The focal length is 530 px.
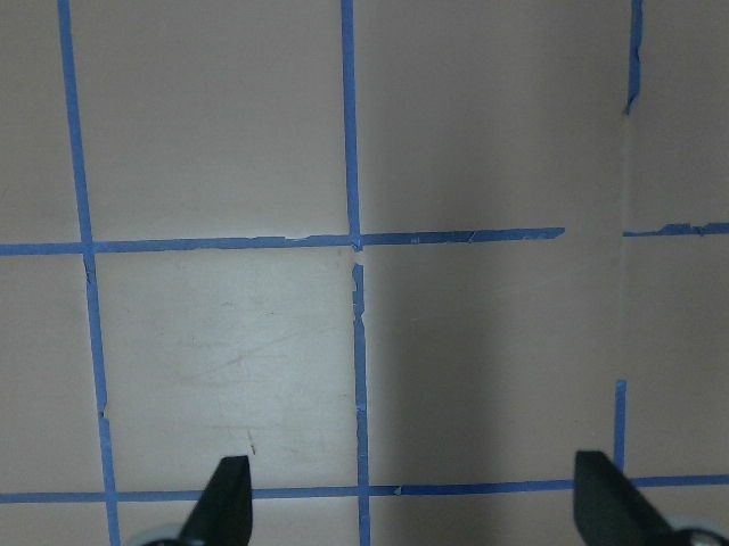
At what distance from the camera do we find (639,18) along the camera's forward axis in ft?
1.463

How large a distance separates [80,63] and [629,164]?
1.586ft

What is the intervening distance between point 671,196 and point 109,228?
0.498 metres

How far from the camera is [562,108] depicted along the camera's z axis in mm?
456

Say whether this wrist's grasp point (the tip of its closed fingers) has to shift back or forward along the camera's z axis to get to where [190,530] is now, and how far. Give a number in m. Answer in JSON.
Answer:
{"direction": "back", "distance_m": 0.049}

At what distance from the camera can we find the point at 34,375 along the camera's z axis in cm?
48.9

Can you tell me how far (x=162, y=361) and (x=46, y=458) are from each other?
15.1 centimetres

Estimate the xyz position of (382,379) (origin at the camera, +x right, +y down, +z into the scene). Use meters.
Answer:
(0.013, 0.096, 0.488)

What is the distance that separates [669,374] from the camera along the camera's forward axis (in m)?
0.487

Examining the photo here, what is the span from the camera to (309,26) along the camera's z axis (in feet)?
1.469

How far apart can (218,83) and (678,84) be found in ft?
1.299

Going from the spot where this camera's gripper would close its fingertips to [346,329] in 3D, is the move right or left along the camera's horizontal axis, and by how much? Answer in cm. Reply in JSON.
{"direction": "left", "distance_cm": 3.1}

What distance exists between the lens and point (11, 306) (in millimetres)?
480

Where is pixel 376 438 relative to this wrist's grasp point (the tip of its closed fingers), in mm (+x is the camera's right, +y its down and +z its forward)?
(-4, 96, 335)

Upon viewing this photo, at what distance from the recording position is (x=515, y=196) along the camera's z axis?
1.528ft

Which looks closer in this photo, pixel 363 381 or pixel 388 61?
pixel 388 61

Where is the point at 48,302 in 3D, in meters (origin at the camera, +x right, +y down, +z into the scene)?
(-0.290, 0.024, 0.479)

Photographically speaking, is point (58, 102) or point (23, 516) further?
point (23, 516)

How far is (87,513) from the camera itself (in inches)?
19.93

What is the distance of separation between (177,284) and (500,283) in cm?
29.2

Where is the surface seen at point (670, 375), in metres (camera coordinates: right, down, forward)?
(0.279, 0.093, 0.487)

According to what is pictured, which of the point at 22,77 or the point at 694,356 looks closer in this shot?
the point at 22,77

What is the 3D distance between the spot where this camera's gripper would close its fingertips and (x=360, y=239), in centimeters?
32.4

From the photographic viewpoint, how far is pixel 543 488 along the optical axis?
50.1 cm
